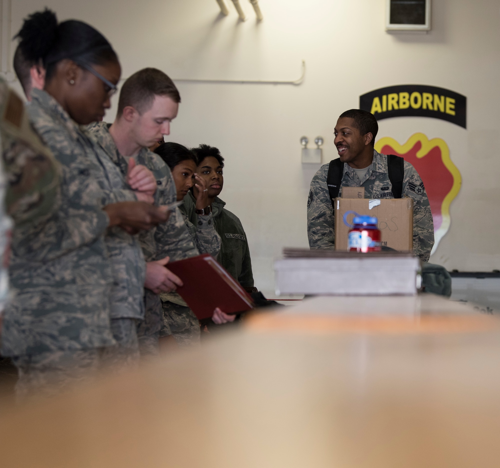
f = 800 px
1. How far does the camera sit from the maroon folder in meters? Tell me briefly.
Approximately 2.7 metres.
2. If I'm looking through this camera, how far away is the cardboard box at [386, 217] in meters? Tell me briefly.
The camera is 3.1 metres from the cardboard box at [386, 217].
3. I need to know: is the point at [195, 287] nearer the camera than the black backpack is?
Yes.
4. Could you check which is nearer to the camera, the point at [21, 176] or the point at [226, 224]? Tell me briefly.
I'd say the point at [21, 176].
